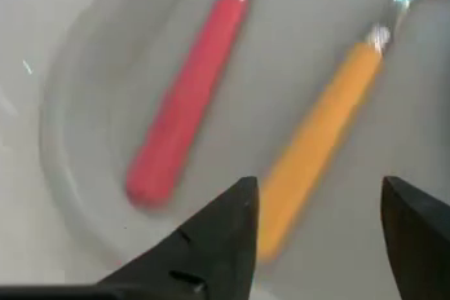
Which way must the orange-handled spoon at <330, 119> move to reach the pink-handled fork at <182, 119>, left or right?
Answer:
Left.
Would 7 centimeters of travel straight ahead put the fingertips further forward than the orange-handled spoon at <330, 119>? Return a boolean.
Answer:
True
